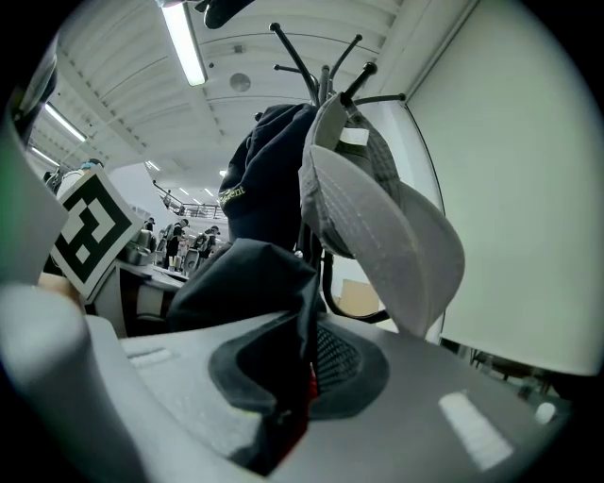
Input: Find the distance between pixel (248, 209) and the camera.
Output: Depth: 5.8 in.
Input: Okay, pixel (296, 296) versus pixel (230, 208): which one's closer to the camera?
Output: Pixel (296, 296) is nearer.
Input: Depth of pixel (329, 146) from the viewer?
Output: It's 4.9 in away.
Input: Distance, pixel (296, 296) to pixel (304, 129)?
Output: Around 6.7 in, point to point.
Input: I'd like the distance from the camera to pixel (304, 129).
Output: Depth: 5.4 in.
